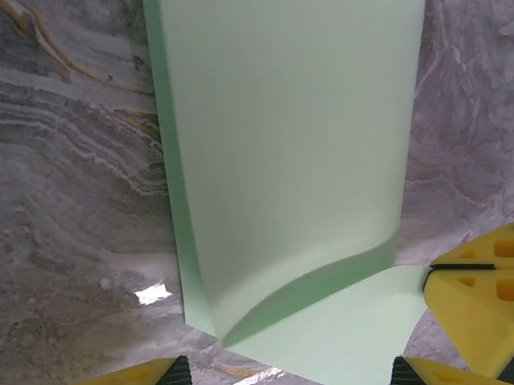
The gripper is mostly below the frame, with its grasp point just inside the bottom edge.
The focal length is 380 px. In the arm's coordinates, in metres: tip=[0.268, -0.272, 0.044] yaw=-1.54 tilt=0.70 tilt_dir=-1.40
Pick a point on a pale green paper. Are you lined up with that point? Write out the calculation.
Pale green paper: pixel (286, 95)
Going straight down, the gripper lands at: (223, 322)
Error right in the image ≈ 0.023 m
Error up in the image ≈ 0.064 m
Image right, in the arm's axes = (cos(yaw), sin(yaw)) = (cos(-1.54), sin(-1.54)) = (0.031, -1.000)
Image up, in the arm's axes = (-sin(yaw), cos(yaw)) = (1.000, 0.031)
Move = error right × image right + error up × image up = 0.023 × (0.031, -1.000) + 0.064 × (1.000, 0.031) = (0.065, -0.021) m
New position = tip + move = (0.268, -0.272) + (0.065, -0.021) = (0.333, -0.293) m
Distance to move = √(0.065² + (-0.021)²) = 0.068 m
Lined up (within 0.02 m)? 0.068 ≥ 0.02, so no
